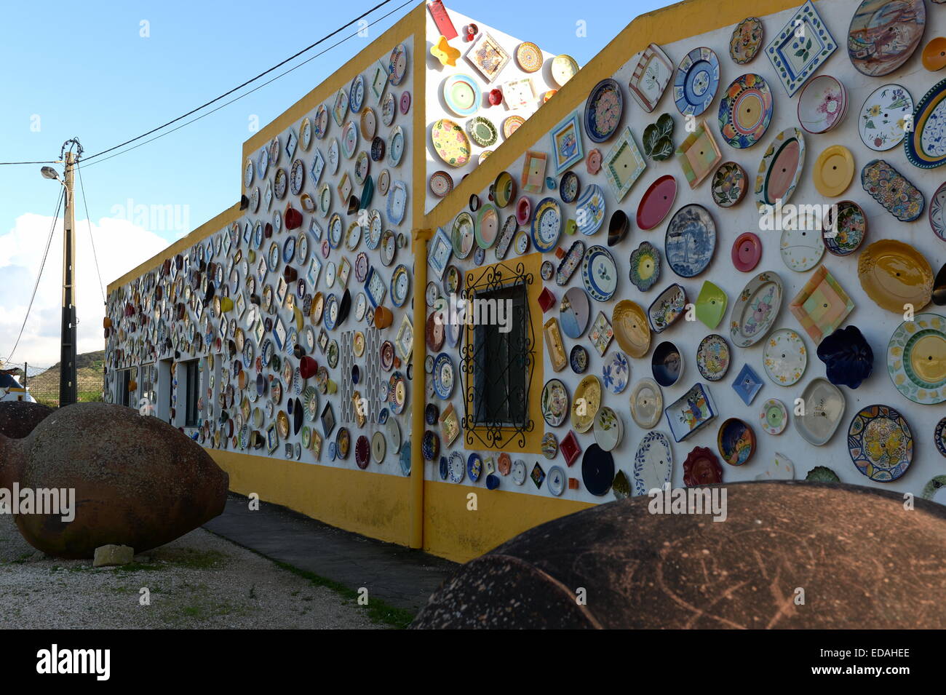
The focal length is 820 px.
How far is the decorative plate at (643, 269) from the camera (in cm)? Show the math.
Endpoints: (645, 241), (643, 292)
Real size ~ 32.9 cm
Apparent size = sqrt((645 - 643)**2 + (292 - 241)**2) = 51 px
Depth = focal length * real size / apparent size = 820 * 32.9 / 51 = 529.0 cm
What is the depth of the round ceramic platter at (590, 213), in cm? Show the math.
Endpoints: (592, 183), (589, 236)
Real size ~ 37.3 cm
Apparent size = sqrt((592 - 589)**2 + (236 - 183)**2) = 53 px
Depth = focal length * real size / apparent size = 820 * 37.3 / 53 = 577.1 cm
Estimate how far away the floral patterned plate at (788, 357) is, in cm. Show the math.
Endpoints: (785, 328), (785, 387)
Real size ~ 31.7 cm
Apparent size = 387 - 328 = 59 px
Depth = focal length * real size / apparent size = 820 * 31.7 / 59 = 440.6 cm
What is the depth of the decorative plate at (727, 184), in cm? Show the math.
Endpoints: (729, 161), (729, 208)
Real size ~ 27.4 cm
Apparent size = 208 - 161 = 47 px
Depth = focal length * real size / apparent size = 820 * 27.4 / 47 = 478.0 cm
